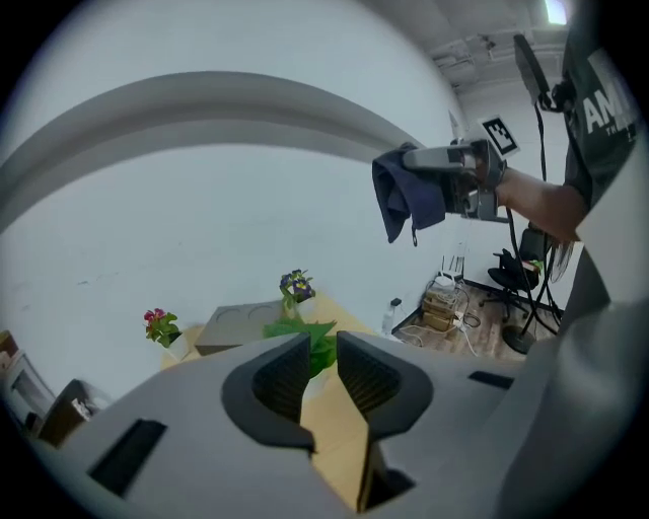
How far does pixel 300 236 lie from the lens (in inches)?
23.23

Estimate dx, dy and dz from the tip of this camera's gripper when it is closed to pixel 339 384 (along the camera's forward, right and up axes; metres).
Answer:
(0.160, 0.021, -0.213)

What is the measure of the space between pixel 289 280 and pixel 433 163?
0.440m

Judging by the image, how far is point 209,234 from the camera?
413mm

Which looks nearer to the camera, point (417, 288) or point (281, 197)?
point (281, 197)

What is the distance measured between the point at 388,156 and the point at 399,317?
1384 mm

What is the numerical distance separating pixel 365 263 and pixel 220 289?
2.273 feet

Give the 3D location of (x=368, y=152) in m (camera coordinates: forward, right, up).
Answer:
(0.675, 0.222, 0.552)

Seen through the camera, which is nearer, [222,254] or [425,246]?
[222,254]

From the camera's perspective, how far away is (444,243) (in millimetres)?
1554

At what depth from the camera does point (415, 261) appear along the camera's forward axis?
3.791 feet

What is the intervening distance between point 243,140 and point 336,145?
0.379m

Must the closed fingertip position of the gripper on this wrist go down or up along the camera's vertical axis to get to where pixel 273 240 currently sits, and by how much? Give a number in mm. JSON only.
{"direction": "up", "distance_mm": 122}

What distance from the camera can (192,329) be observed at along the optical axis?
412 mm

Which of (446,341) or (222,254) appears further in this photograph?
(446,341)

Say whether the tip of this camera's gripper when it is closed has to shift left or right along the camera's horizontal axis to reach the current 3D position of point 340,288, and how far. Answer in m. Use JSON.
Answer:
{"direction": "right", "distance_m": 0.068}

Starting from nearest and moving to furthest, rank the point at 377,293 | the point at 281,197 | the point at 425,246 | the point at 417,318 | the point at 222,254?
1. the point at 222,254
2. the point at 281,197
3. the point at 377,293
4. the point at 425,246
5. the point at 417,318

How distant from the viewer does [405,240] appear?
0.999 m

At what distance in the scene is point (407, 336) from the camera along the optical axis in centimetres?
122.1

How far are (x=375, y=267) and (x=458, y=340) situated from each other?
117.3 cm

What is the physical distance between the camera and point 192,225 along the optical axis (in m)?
0.378

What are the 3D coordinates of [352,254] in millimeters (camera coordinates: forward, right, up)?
(758, 136, 24)

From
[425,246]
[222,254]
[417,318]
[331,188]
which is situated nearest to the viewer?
[222,254]

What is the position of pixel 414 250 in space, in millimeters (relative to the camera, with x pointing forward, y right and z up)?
(1113, 706, 70)

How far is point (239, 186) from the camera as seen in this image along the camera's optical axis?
430 mm

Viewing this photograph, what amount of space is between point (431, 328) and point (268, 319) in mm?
1549

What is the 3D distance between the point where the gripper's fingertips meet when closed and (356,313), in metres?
0.846
